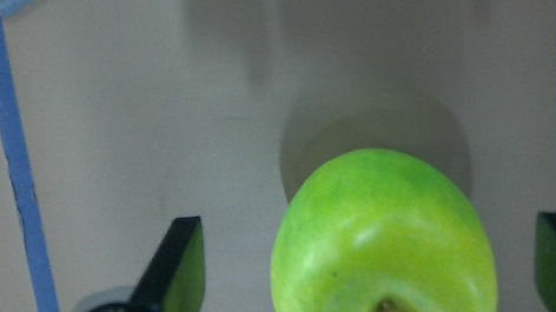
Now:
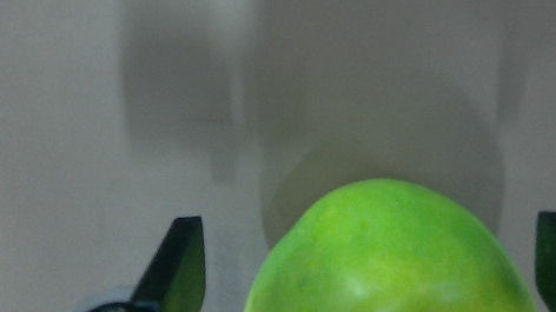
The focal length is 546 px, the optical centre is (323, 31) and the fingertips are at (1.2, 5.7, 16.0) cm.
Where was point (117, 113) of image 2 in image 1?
[172, 117]
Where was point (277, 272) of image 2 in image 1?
[286, 223]
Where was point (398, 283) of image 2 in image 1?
[361, 217]
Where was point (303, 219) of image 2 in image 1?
[303, 185]
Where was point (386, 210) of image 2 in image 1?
[355, 168]
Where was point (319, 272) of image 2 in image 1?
[310, 217]
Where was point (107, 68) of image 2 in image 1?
[167, 84]
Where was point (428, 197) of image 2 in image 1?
[390, 156]
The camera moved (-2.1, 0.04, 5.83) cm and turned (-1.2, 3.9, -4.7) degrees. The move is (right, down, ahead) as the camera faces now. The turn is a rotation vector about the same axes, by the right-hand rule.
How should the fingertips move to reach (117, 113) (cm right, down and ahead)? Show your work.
Match in image 1: (172, 117)
Lens distortion: small
With the camera's turn undone = (172, 117) rotated by (1.2, -3.9, 4.7) degrees = (125, 93)
Parallax in y = 93 − 113 = -20 px
Pixels from centre = 93 − 31 = 62 px
Depth = (focal length × move down − pixels from centre × move ahead) / parallax = (546 × 0.04 − 62 × 5.83) / (-20) = (21.84 − 361.46) / (-20) = -339.62 / (-20) = 17.0 cm
Right of the camera = (x − centre x) × depth / focal length = (117 − 323) × 17.0 / 546 = -6.4 cm
Down from the camera = (y − centre y) × depth / focal length = (113 − 31) × 17.0 / 546 = 2.6 cm
From the fingertips = (right, down, depth) − fingertips = (-6.4, 2.6, 17.0) − (1.2, 5.7, 16.0) = (-7.6, -3.1, 1.0) cm
Between the fingers? no
